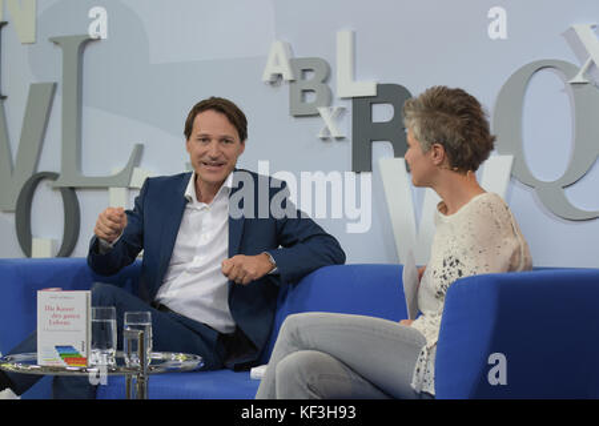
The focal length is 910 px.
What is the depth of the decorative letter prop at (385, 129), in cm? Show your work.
Endpoints: (404, 86), (352, 170)
Physical size ≈ 42.4 cm
Size in pixels = sqrt((404 - 352)^2 + (170 - 86)^2) = 99 px
Distance = focal length * physical size / size in pixels = 910 * 42.4 / 99 = 389.7 cm
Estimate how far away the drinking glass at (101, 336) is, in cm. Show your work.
Endpoints: (104, 306), (103, 364)
Physical size ≈ 16.7 cm
Size in pixels = sqrt((104 - 103)^2 + (364 - 306)^2) = 58 px
Distance = focal length * physical size / size in pixels = 910 * 16.7 / 58 = 262.0 cm
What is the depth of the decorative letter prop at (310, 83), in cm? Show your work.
Endpoints: (309, 57), (309, 117)
Physical size ≈ 26.7 cm
Size in pixels = 117 - 57 = 60 px
Distance = focal length * physical size / size in pixels = 910 * 26.7 / 60 = 404.9 cm
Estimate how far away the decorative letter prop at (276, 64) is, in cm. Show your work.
Endpoints: (275, 40), (275, 82)
Physical size ≈ 19.1 cm
Size in pixels = 82 - 40 = 42 px
Distance = focal length * physical size / size in pixels = 910 * 19.1 / 42 = 413.8 cm
